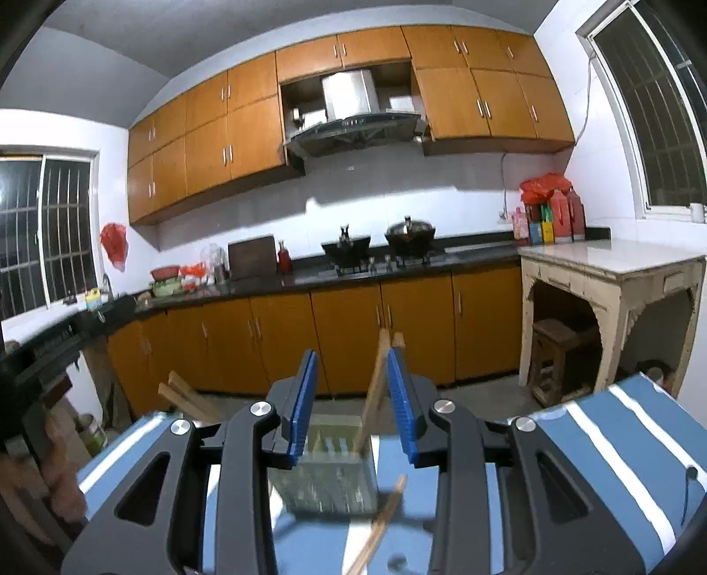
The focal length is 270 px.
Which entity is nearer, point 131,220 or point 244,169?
point 244,169

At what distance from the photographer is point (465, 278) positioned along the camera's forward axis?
1.360 metres

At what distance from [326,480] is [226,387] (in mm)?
1772

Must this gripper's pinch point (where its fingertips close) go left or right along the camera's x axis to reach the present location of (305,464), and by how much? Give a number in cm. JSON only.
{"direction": "left", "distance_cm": 5.2}

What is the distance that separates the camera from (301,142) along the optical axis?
4.989 feet

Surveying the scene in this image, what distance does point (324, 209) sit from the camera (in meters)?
1.953

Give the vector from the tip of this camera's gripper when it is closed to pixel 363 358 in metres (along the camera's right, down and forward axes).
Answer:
(0.059, 0.375, 1.397)

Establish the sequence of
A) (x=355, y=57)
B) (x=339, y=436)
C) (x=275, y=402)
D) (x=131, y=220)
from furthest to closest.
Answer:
(x=131, y=220) → (x=355, y=57) → (x=339, y=436) → (x=275, y=402)

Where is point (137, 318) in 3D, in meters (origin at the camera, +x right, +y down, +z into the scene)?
(-1.423, 0.206, 1.371)

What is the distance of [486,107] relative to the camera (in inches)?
51.60

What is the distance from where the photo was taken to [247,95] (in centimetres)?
147.0

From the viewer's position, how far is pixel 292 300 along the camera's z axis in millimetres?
1501

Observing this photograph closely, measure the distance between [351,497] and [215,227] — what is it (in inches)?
91.03

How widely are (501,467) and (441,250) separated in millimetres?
1889

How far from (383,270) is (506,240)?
1.079m

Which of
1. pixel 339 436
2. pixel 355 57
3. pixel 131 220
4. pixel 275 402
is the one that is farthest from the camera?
pixel 131 220

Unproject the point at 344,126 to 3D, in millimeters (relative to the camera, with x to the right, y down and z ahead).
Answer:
(-52, -941, 1408)

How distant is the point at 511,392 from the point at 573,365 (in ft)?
1.333

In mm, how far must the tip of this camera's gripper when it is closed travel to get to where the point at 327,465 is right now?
191

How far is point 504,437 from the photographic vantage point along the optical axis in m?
0.065

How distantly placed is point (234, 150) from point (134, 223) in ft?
4.108

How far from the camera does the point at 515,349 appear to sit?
140.2 centimetres

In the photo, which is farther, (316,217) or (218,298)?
(316,217)

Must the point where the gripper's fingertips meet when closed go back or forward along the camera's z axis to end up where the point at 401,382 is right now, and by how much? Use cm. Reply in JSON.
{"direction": "back", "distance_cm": 3.7}

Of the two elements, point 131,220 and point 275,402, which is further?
point 131,220

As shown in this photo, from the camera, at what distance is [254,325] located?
1562 mm

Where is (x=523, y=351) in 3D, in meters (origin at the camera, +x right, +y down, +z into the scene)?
(0.971, 0.370, 1.309)
